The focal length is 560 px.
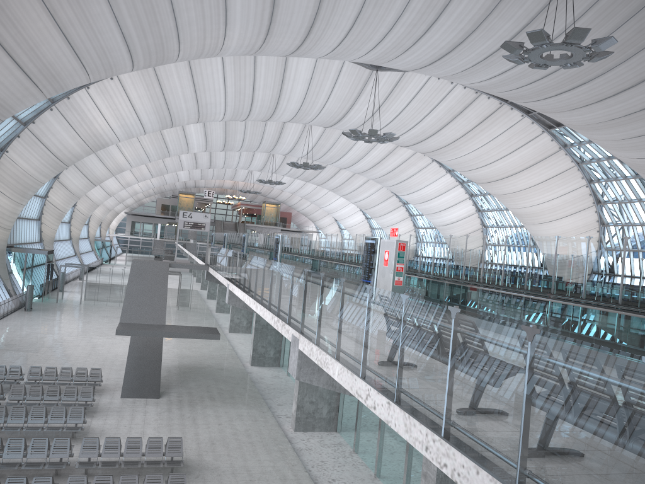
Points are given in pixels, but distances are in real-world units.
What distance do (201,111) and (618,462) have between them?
4208 cm

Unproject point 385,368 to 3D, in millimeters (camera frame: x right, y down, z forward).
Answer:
(646, 1289, 5703)

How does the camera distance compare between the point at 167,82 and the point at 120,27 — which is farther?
the point at 167,82

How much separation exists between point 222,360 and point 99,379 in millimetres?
8518

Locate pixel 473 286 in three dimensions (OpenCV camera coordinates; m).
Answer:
(3.49, 1.02, 12.89)

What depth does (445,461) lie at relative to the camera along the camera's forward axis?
444 cm

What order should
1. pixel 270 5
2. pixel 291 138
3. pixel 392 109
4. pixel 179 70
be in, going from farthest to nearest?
1. pixel 291 138
2. pixel 392 109
3. pixel 179 70
4. pixel 270 5

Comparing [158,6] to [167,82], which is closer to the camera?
[158,6]

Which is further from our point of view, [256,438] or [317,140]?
[317,140]

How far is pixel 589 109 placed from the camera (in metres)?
32.2

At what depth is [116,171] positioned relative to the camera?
58997 mm

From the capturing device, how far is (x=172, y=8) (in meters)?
22.2

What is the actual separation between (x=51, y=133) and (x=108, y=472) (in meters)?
29.0

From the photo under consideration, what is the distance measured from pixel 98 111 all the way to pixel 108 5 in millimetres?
18113

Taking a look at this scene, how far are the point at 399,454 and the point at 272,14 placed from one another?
18.5 m

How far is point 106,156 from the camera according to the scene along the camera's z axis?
55592 millimetres

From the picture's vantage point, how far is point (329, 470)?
648 inches

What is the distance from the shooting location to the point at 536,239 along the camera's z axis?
13.3 metres

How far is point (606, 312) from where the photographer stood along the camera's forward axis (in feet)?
29.8

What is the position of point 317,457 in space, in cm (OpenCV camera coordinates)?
(-17, 670, 1740)

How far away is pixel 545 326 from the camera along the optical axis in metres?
10.4

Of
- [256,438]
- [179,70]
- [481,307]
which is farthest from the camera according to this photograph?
[179,70]

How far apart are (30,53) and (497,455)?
76.3ft
